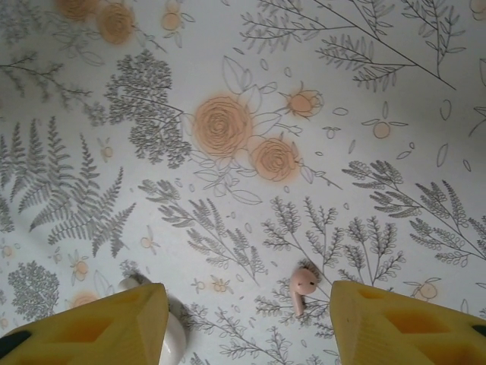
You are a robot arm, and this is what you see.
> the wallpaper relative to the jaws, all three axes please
2.5 centimetres left; 0.8 centimetres up; 12.2 centimetres forward
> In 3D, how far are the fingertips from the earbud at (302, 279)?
about 10.0 centimetres
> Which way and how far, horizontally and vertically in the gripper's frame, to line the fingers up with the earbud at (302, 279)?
3.5 centimetres right; 6.0 centimetres down
